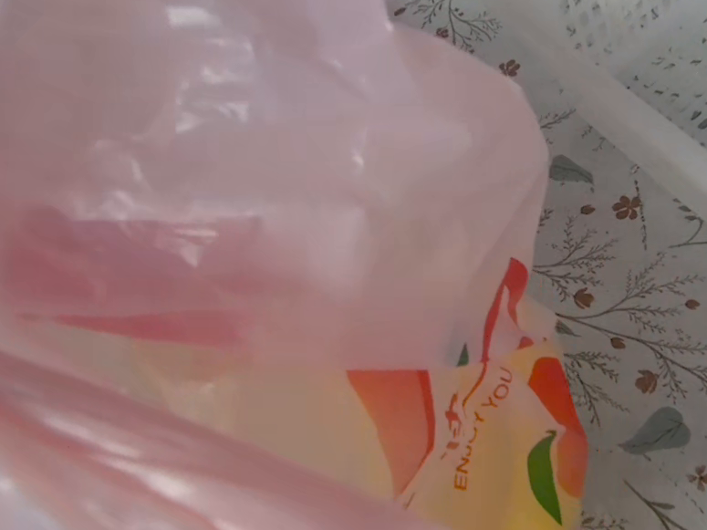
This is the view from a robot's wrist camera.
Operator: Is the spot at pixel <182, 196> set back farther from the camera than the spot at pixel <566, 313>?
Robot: nope
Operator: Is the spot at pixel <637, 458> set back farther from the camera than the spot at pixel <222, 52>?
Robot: yep
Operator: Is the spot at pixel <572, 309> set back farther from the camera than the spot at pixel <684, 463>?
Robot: yep
